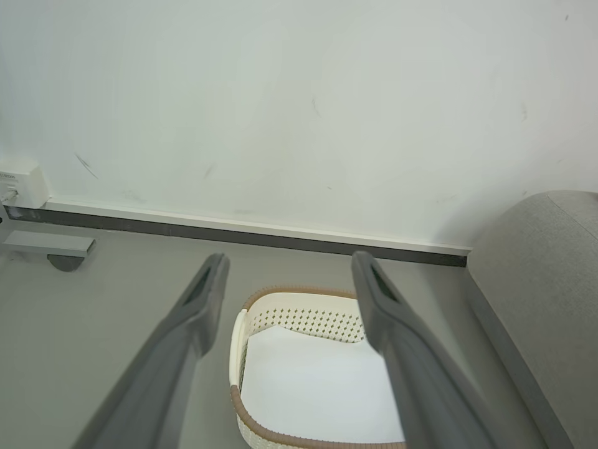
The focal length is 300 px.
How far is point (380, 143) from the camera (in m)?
0.646
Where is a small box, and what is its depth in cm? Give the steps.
Location: (15, 172)
Edges: (9, 158), (29, 208)
Apparent size = sqrt((29 - 9)**2 + (208 - 158)**2) = 54 px
Physical size ~ 11.3 cm
Depth = focal length * physical size / apparent size = 300 * 11.3 / 54 = 62.8 cm
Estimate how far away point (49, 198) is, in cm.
70.4
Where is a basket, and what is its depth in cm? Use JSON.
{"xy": [316, 312], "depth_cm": 54.9}
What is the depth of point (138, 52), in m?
0.528
